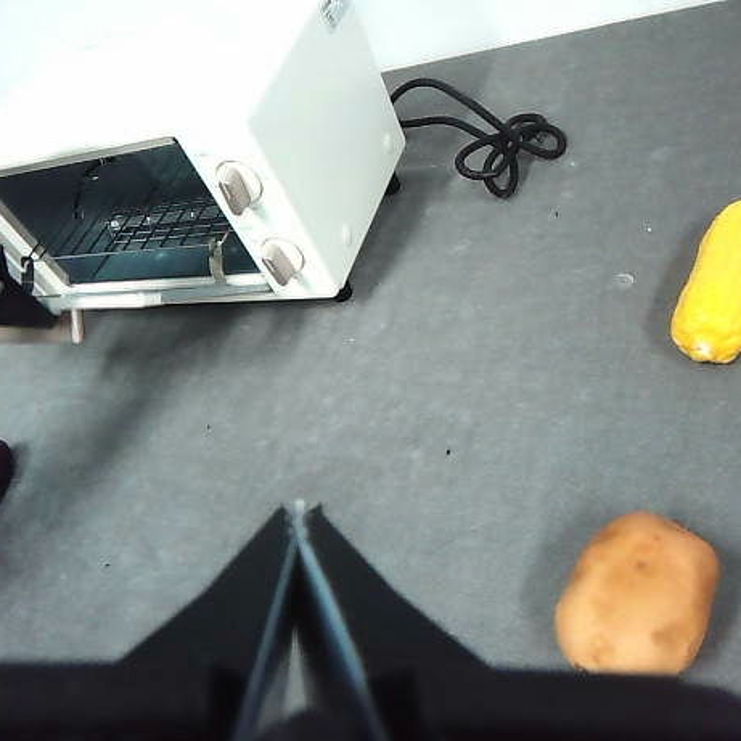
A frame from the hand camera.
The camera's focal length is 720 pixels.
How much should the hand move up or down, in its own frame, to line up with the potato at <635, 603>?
Down 14.5 cm
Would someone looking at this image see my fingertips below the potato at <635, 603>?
No
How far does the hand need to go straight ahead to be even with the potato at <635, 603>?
16.3 cm
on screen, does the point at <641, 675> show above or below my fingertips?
Below
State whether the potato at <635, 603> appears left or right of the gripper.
Right
